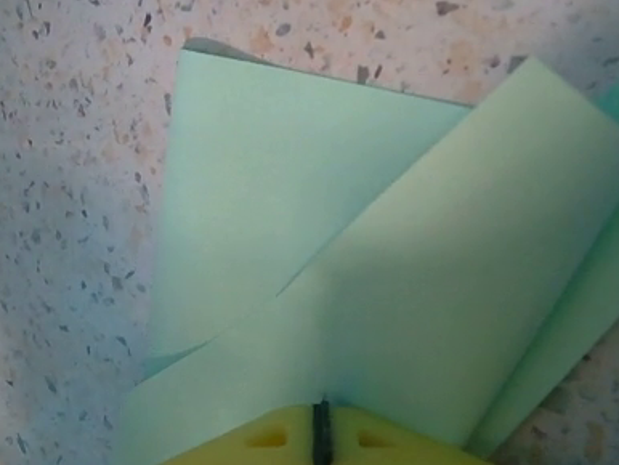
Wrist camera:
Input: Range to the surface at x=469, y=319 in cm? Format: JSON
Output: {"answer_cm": 7.7}
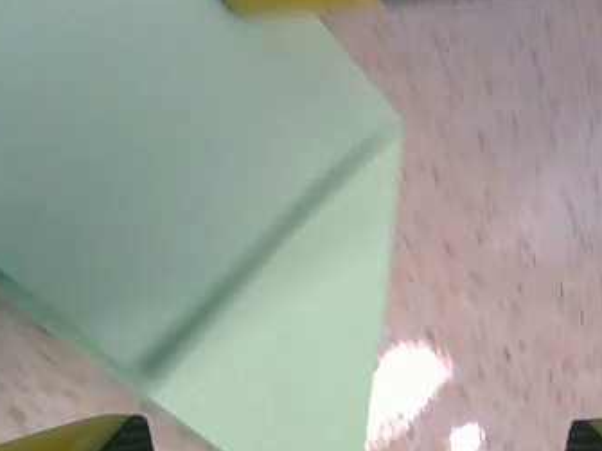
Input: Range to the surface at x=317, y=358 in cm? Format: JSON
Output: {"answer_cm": 19.1}
